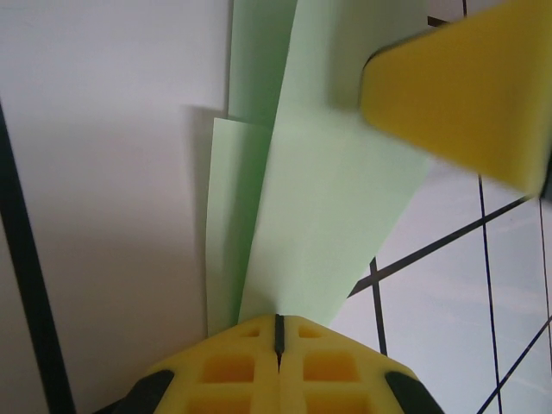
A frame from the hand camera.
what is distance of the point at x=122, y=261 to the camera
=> About 7.3 cm from the camera.
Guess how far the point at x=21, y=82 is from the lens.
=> I'd say 6.3 cm.
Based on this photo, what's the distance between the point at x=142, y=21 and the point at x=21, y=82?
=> About 2.9 cm.
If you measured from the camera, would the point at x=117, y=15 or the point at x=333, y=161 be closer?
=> Looks like the point at x=117, y=15.
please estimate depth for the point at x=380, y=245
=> About 12.8 cm.
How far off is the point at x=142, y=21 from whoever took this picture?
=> About 7.6 cm.
